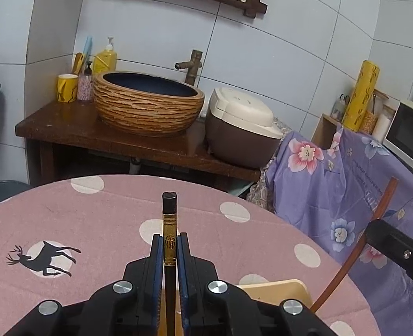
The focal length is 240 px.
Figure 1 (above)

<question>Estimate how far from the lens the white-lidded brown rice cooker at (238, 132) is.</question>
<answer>roughly 654 mm</answer>
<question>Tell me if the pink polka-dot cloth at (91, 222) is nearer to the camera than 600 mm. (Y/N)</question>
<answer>Y</answer>
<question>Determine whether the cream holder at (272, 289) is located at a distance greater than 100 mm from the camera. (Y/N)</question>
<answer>Y</answer>
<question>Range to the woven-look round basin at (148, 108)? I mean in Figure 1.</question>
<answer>roughly 644 mm</answer>
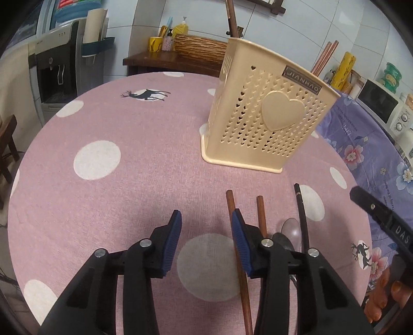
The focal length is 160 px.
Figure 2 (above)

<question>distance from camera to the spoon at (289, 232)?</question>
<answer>roughly 154 mm</answer>
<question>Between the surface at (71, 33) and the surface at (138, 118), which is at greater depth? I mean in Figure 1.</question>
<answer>the surface at (71, 33)</answer>
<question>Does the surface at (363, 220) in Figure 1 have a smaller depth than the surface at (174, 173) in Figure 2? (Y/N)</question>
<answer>N</answer>
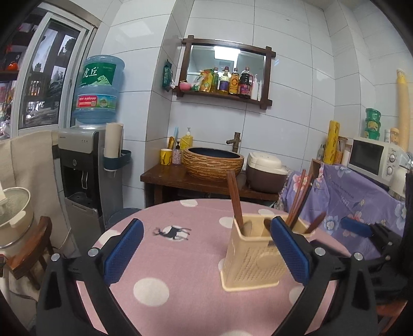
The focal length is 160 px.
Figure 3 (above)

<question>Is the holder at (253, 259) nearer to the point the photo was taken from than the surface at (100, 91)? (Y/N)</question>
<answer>Y</answer>
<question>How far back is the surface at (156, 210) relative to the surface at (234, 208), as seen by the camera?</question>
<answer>roughly 263 mm</answer>
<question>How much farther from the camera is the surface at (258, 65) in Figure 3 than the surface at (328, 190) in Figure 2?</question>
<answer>783 mm</answer>
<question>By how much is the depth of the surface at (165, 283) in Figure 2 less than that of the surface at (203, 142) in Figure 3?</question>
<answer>1125 mm</answer>
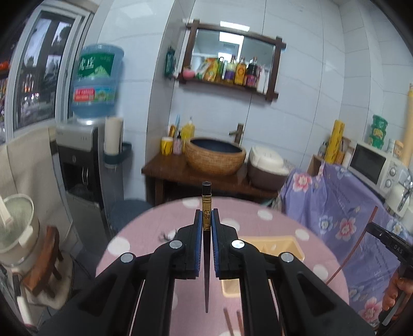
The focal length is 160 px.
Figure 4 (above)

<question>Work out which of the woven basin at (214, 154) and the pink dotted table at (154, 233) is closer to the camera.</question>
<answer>the pink dotted table</answer>
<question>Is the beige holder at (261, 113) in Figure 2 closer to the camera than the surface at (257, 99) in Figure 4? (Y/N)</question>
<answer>Y</answer>
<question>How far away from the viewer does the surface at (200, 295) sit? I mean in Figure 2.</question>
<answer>roughly 106 mm</answer>
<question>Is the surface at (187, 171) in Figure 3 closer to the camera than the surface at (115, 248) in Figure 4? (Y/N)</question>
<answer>N</answer>
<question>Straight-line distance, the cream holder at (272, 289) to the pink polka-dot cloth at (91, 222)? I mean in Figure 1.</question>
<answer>roughly 304 mm</answer>
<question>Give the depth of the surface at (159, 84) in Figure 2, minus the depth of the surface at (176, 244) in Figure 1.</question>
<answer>241 mm</answer>
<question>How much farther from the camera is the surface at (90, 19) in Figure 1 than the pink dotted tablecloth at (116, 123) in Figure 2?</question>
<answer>600 mm</answer>
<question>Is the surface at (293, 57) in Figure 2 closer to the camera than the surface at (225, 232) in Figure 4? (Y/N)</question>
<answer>N</answer>
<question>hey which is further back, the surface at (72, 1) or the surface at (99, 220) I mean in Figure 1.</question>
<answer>the surface at (72, 1)</answer>
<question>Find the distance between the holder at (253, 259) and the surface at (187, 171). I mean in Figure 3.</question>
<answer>roughly 775 mm</answer>
